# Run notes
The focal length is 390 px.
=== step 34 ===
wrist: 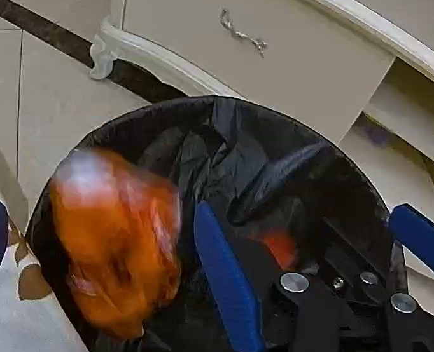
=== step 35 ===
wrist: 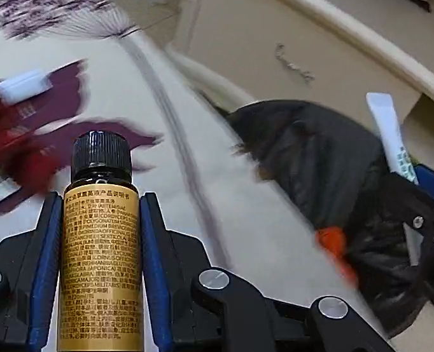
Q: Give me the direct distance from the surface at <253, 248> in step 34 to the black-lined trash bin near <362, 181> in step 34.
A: 238 mm
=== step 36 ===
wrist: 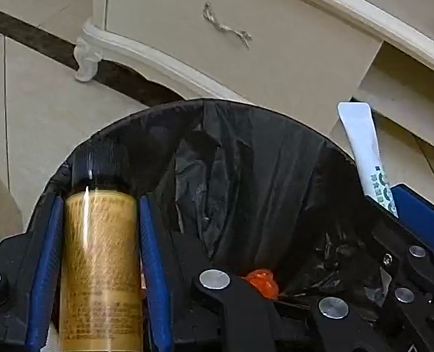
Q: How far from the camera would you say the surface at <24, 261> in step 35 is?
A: 81 mm
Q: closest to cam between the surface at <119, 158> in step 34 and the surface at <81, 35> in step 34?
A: the surface at <119, 158> in step 34
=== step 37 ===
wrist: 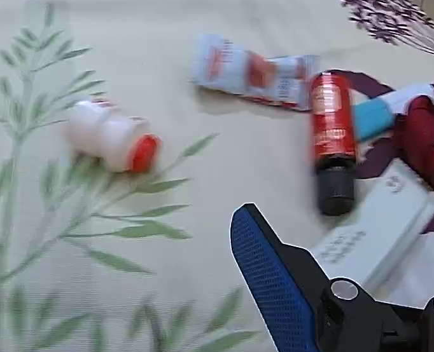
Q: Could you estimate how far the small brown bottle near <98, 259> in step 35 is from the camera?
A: 98 mm
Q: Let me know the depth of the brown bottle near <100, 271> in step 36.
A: 98 mm
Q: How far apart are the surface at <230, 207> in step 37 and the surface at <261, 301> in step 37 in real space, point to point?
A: 71 mm
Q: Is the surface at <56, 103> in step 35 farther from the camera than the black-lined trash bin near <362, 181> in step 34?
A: no
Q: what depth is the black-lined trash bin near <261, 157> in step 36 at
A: 322 mm
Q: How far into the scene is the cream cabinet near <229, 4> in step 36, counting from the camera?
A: 715 mm
